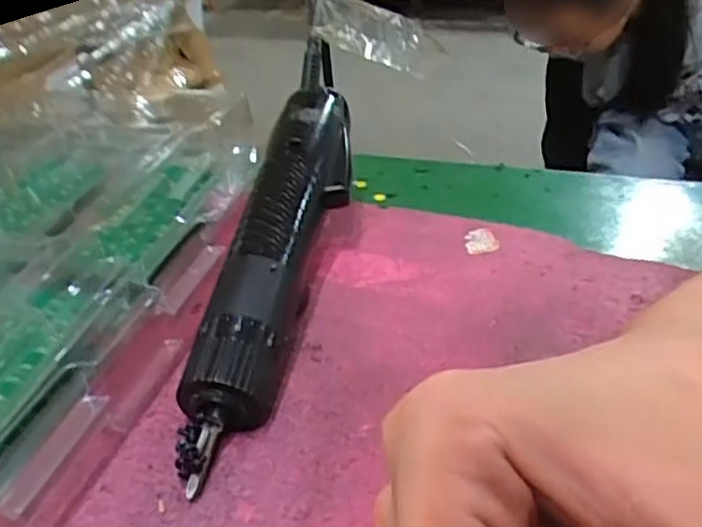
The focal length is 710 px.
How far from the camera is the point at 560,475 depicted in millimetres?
123

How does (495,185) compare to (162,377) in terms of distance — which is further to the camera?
(495,185)

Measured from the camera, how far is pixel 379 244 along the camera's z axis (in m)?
0.35

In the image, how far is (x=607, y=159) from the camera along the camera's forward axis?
108.4 centimetres

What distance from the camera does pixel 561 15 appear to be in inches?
36.15

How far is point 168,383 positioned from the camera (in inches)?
11.12

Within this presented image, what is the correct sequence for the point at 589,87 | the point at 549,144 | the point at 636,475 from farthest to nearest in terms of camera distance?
the point at 549,144, the point at 589,87, the point at 636,475

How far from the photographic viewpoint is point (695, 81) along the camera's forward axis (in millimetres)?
1061

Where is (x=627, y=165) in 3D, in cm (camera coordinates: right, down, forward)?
(42.8, -15.1, 109.3)

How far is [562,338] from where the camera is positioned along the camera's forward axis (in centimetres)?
28.6

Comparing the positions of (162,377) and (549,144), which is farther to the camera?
(549,144)

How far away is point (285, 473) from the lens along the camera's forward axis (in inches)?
9.45

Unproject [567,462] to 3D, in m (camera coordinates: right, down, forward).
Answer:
(0.038, 0.035, 0.124)

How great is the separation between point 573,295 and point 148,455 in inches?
7.38

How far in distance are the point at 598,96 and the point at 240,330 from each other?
0.96m

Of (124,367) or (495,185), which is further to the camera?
(495,185)

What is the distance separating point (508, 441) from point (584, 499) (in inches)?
0.63

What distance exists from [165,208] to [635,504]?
11.04 inches

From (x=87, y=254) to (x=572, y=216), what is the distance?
253 millimetres

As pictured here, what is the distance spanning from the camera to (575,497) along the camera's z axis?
12.3 centimetres

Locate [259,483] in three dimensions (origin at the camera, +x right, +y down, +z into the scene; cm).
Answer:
(-3.1, 7.4, 23.7)

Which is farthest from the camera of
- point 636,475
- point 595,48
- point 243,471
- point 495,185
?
point 595,48
